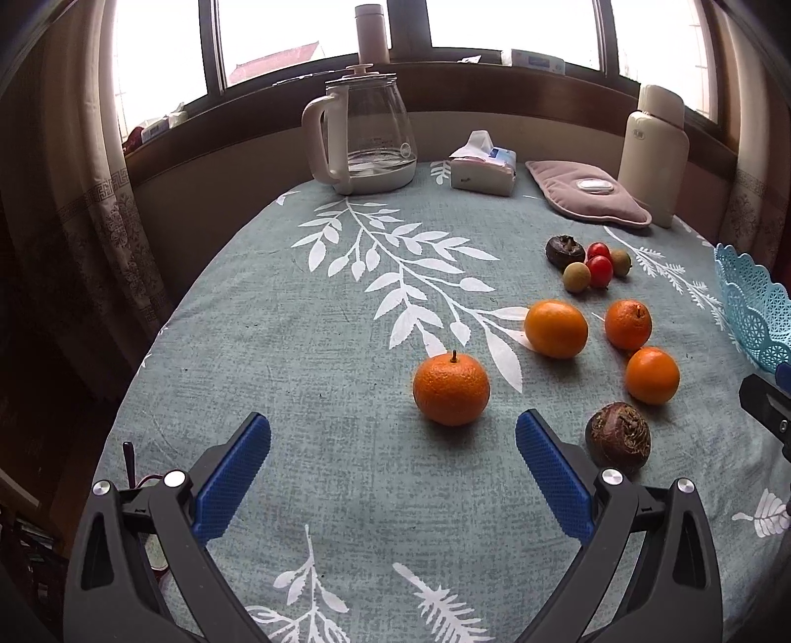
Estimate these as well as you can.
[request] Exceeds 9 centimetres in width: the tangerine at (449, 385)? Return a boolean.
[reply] false
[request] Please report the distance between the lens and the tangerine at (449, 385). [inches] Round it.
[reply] The tangerine at (449, 385) sits 6 inches from the camera.
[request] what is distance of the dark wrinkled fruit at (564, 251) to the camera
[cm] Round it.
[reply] The depth of the dark wrinkled fruit at (564, 251) is 25 centimetres.
